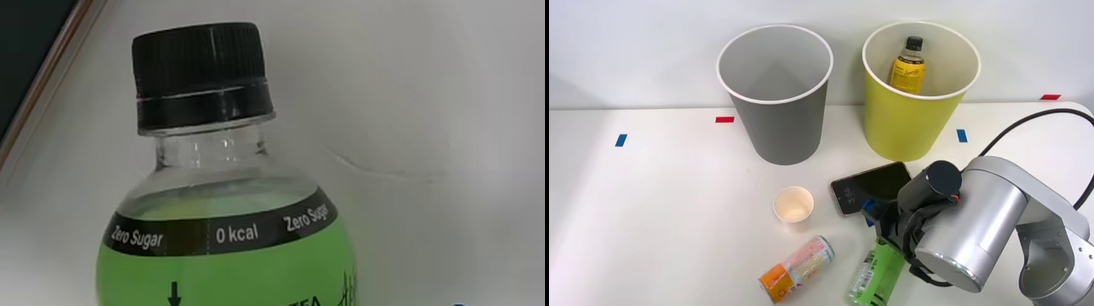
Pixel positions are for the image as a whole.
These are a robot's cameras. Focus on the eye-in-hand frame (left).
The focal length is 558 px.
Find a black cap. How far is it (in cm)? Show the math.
Pixel: (198, 77)
Opposite edges: (136, 86), (263, 71)
Span in the image = √((263 − 136)² + (86 − 71)²) = 128 px
Actual span ≈ 2.8 cm
Depth = focal length × actual span ÷ span in the image = 558 × 2.8 ÷ 128 = 12.2 cm
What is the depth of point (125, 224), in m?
0.12
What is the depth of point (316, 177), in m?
0.16
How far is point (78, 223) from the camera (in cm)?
18.2
